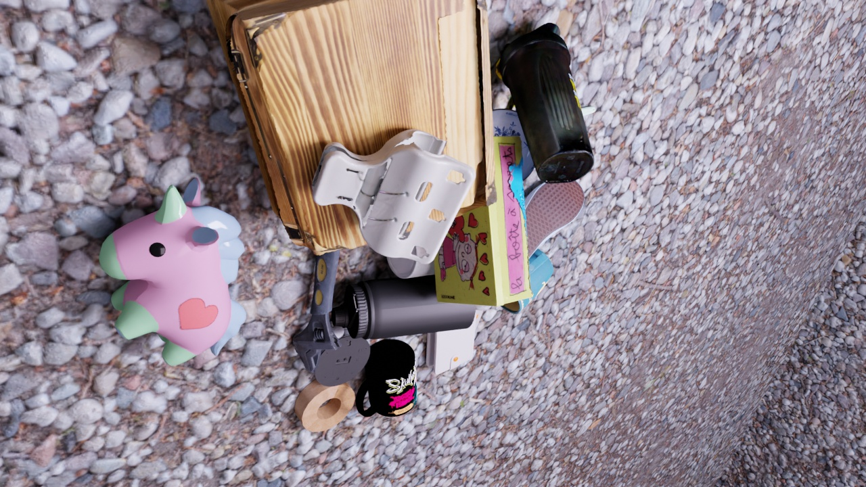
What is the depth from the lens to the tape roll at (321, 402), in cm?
99.2
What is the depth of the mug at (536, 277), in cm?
108.2
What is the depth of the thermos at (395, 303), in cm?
90.8
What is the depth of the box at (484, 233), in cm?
83.4
